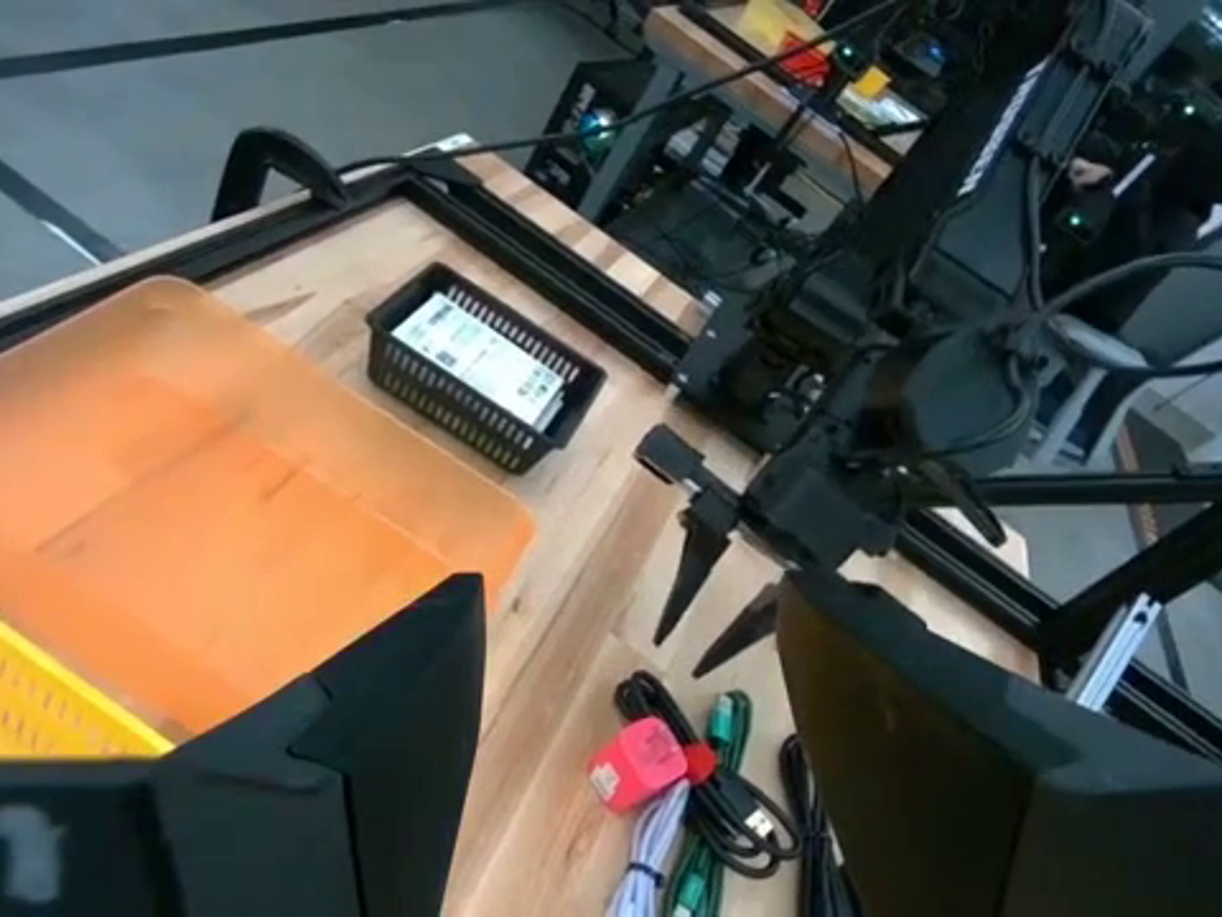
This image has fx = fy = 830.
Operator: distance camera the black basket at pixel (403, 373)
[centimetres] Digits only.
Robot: 55.8
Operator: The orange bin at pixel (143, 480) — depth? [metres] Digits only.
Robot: 0.440
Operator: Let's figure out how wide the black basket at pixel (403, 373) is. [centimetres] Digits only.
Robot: 15.7
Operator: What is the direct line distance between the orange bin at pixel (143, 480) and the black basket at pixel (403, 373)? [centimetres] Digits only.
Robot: 18.0
